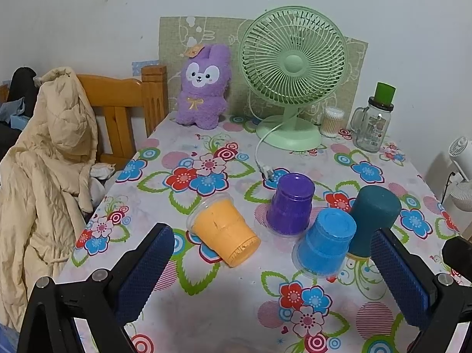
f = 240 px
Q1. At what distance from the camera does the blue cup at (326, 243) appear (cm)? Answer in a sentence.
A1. The camera sees the blue cup at (326, 243) at a depth of 26.2 cm.

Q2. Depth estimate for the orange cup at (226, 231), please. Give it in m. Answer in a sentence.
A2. The orange cup at (226, 231) is at a depth of 0.275 m.

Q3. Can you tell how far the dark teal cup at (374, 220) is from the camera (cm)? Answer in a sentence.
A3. The distance from the camera to the dark teal cup at (374, 220) is 27.4 cm.

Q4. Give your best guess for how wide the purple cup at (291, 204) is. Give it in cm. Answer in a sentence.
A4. The real width of the purple cup at (291, 204) is roughly 5.8 cm.

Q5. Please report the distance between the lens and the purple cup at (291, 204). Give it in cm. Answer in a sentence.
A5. The purple cup at (291, 204) sits 31.5 cm from the camera.

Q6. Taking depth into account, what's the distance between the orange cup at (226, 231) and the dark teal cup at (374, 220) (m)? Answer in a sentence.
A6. The orange cup at (226, 231) and the dark teal cup at (374, 220) sit about 0.186 m from each other.

